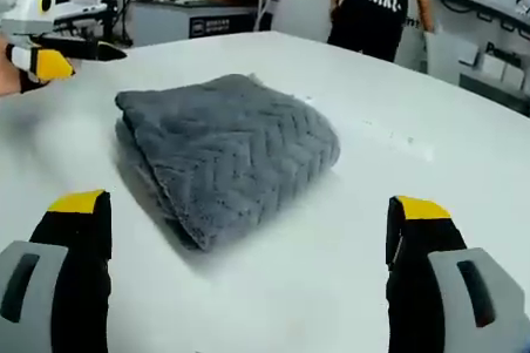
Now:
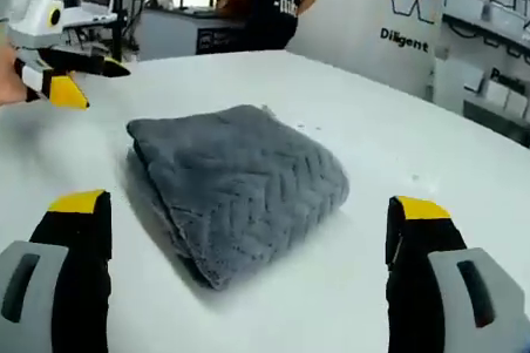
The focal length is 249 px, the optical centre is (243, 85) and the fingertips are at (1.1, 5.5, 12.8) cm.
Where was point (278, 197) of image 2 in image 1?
[263, 153]
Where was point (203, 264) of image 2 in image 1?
[187, 221]
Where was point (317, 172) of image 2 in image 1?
[303, 129]
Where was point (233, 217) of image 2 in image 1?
[217, 172]
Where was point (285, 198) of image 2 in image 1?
[271, 153]
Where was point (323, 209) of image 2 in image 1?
[312, 167]
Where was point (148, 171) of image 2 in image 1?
[135, 138]
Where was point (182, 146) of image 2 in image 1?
[168, 113]
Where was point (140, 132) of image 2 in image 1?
[127, 100]
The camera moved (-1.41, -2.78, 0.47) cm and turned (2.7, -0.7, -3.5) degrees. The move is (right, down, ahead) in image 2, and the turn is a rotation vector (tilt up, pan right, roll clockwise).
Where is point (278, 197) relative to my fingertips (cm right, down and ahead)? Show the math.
Match in image 1: (263, 153)
Lens distortion: too large to triangulate
Depth ≈ 19.3 cm
Right of the camera ≈ 2.9 cm
Down from the camera ≈ 9.4 cm
Offset = (right, down, depth) - fingertips = (2.9, 9.4, 19.3) - (1.1, 5.5, 12.8) = (1.8, 3.9, 6.5) cm
Between the fingers? no
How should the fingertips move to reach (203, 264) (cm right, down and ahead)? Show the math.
Match in image 1: (187, 221)
Lens distortion: too large to triangulate
Depth ≈ 13.7 cm
Right of the camera ≈ -2.7 cm
Down from the camera ≈ 12.3 cm
Offset = (right, down, depth) - fingertips = (-2.7, 12.3, 13.7) - (1.1, 5.5, 12.8) = (-3.8, 6.8, 0.9) cm
Between the fingers? no
